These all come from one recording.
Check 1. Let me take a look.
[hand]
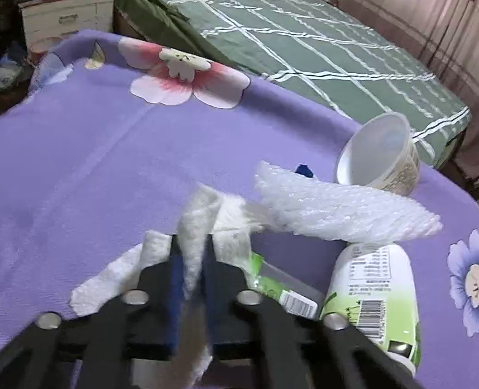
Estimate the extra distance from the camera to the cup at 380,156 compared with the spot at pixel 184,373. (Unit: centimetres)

approximately 11.4 cm

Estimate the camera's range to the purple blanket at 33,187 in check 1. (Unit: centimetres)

approximately 17.0 cm

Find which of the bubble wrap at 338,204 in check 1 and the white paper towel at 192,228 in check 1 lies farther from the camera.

the bubble wrap

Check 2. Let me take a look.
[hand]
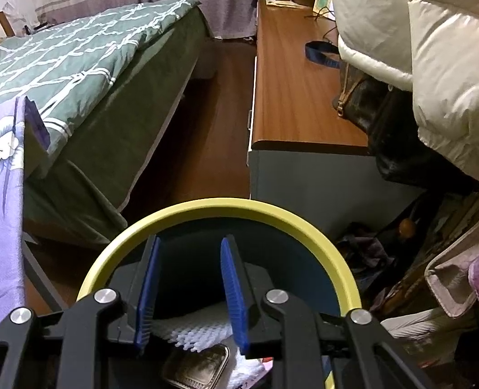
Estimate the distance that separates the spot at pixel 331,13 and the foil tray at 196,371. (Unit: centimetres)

approximately 145.8 cm

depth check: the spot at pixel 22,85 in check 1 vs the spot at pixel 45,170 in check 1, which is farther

the spot at pixel 22,85 in check 1

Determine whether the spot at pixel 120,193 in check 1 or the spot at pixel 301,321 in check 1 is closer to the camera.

the spot at pixel 301,321 in check 1

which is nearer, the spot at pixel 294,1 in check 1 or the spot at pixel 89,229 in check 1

the spot at pixel 89,229 in check 1

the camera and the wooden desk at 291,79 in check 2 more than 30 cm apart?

yes

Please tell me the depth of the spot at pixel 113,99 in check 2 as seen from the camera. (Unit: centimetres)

approximately 76.9 cm

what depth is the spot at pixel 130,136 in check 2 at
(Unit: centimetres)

approximately 87.6 cm

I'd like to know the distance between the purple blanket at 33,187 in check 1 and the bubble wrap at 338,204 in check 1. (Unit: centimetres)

approximately 21.5 cm

